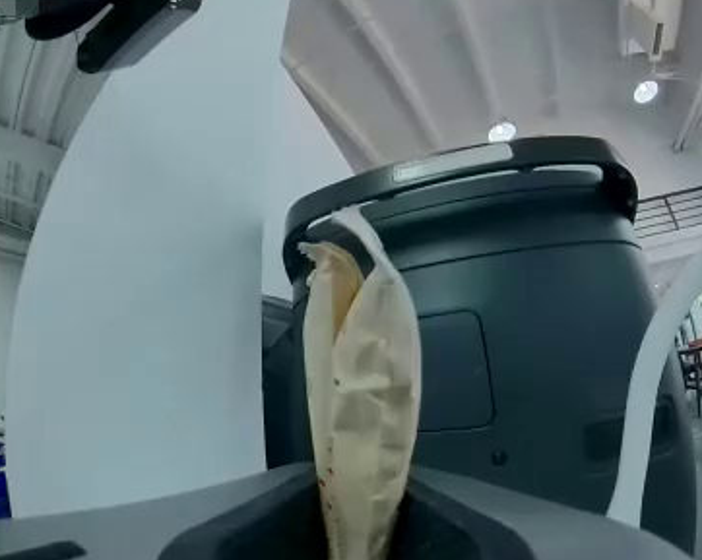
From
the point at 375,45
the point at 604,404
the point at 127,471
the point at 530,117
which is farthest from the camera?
the point at 530,117

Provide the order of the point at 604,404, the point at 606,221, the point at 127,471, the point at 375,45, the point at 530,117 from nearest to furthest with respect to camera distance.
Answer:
the point at 127,471, the point at 604,404, the point at 606,221, the point at 375,45, the point at 530,117

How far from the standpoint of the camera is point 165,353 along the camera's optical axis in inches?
9.17

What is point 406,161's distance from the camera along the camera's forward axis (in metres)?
0.312

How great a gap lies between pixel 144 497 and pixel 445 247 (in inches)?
15.25

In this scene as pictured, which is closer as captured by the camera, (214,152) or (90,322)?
(90,322)

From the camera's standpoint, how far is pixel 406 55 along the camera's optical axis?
13.747ft

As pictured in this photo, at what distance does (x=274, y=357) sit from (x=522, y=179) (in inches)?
23.76

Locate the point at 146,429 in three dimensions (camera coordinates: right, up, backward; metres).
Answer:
(-0.172, -0.120, -0.195)

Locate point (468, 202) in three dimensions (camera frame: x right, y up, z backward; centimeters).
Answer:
(14.2, 9.7, -34.2)

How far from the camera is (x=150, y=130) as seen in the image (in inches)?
10.66

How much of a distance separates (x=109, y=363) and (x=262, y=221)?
0.260m

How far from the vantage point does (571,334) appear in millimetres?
256

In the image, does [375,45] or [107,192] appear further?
[375,45]

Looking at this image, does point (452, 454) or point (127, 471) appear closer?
point (127, 471)

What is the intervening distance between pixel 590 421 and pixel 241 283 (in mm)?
405

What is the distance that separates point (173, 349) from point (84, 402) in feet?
0.296

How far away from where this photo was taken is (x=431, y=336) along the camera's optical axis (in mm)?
301

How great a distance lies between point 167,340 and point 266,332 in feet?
1.495

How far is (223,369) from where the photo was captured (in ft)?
0.921

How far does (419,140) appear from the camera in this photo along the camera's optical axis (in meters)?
5.647

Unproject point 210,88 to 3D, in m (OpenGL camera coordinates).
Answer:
(-0.197, 0.277, -0.363)

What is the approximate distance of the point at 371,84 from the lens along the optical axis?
4.612 meters
